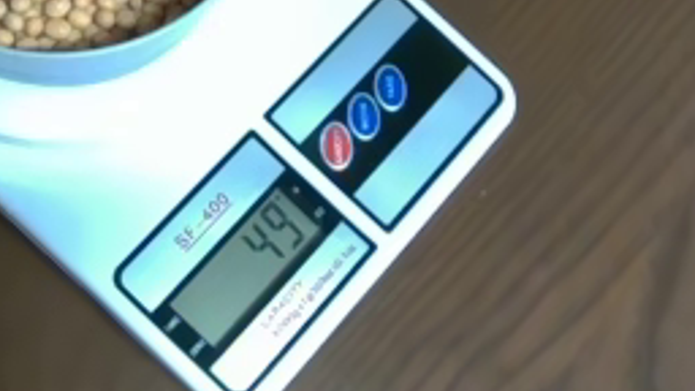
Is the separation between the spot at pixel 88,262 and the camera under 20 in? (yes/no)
Yes.
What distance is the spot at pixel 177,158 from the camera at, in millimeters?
Maybe 279 mm.
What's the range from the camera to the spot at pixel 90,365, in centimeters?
About 27.4 cm from the camera.
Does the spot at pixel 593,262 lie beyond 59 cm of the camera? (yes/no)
No.
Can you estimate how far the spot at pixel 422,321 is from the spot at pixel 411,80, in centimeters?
Straight line: 8.1 cm.
